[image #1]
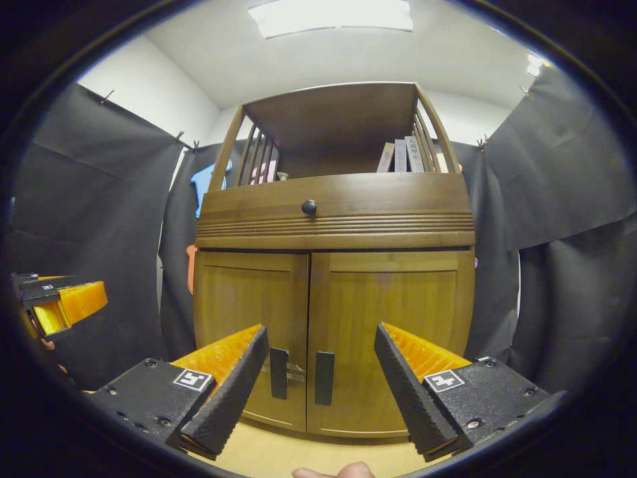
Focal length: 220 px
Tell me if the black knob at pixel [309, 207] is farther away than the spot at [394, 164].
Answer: nope
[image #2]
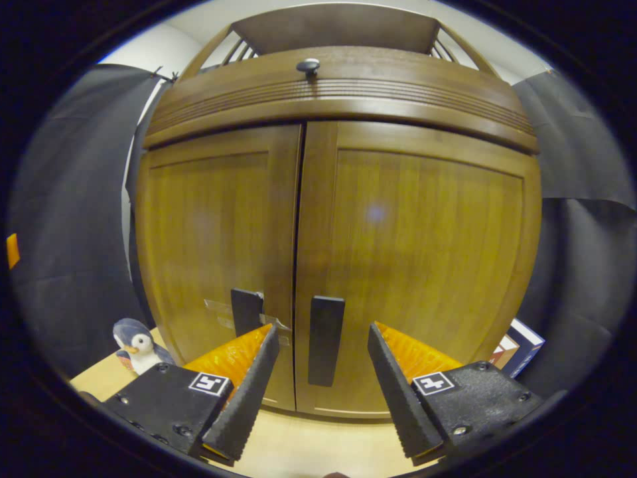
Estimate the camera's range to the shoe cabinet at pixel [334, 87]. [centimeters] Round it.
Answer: It's 16 cm away.
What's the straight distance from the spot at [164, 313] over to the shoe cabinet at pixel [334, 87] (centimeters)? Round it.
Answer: Around 43 cm.
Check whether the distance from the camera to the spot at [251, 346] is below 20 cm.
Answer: yep
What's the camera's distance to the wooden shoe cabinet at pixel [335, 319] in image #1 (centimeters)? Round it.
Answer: Roughly 32 cm.
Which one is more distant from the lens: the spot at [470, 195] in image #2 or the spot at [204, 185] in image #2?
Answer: The spot at [204, 185] in image #2, it's more distant.
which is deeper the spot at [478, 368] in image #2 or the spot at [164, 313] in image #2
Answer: The more distant is the spot at [164, 313] in image #2.
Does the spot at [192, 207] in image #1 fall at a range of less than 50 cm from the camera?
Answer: nope
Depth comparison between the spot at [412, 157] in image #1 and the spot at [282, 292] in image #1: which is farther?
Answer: The more distant is the spot at [412, 157] in image #1.
